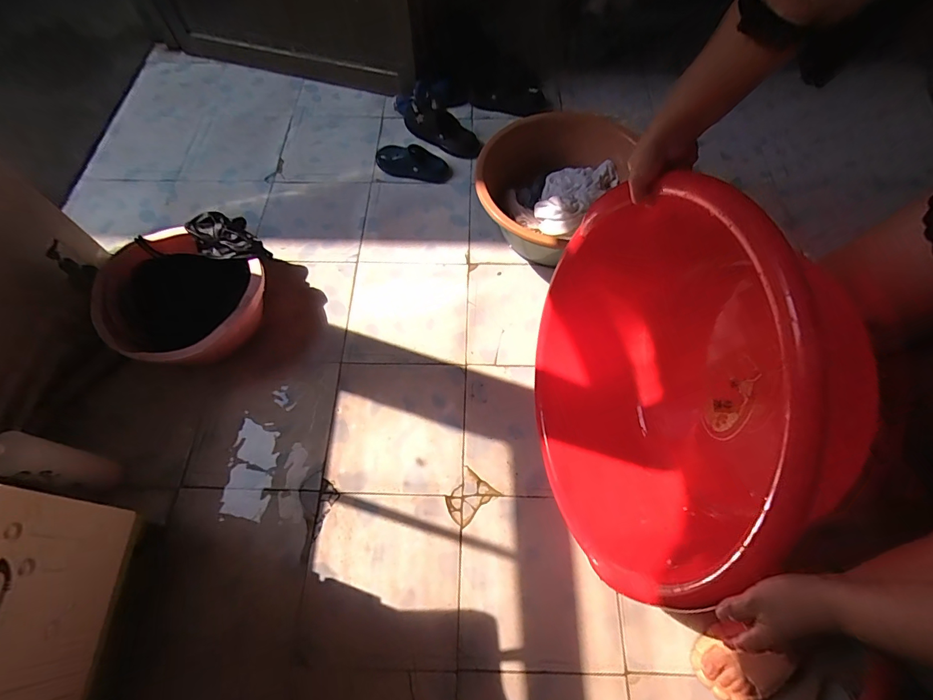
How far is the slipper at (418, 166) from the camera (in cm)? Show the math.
Edges: (375, 156), (451, 169)
Physical size across the line of sight ~ 23.4 cm
Size in the image = sqrt((451 - 375)**2 + (169 - 156)**2) = 77 px
Focal length ~ 430 px
Distance = focal length * physical size / size in the image = 430 * 23.4 / 77 = 130.7 cm
